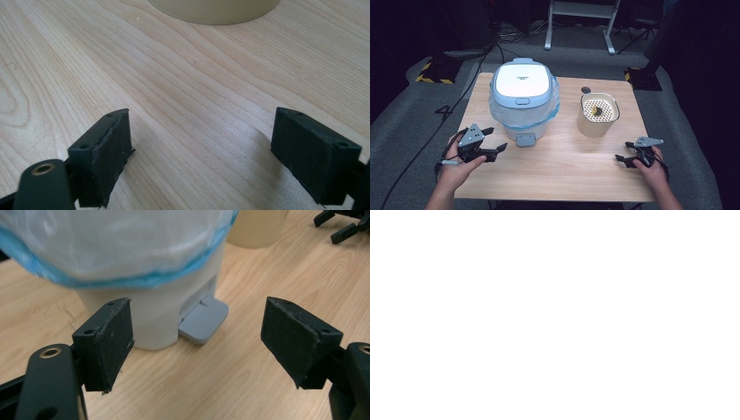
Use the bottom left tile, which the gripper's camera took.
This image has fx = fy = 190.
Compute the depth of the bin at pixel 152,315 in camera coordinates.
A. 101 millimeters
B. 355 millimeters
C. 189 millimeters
C. 189 millimeters
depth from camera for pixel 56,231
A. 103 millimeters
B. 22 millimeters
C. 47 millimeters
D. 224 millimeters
A. 103 millimeters
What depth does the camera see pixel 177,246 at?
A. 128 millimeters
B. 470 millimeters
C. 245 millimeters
A. 128 millimeters
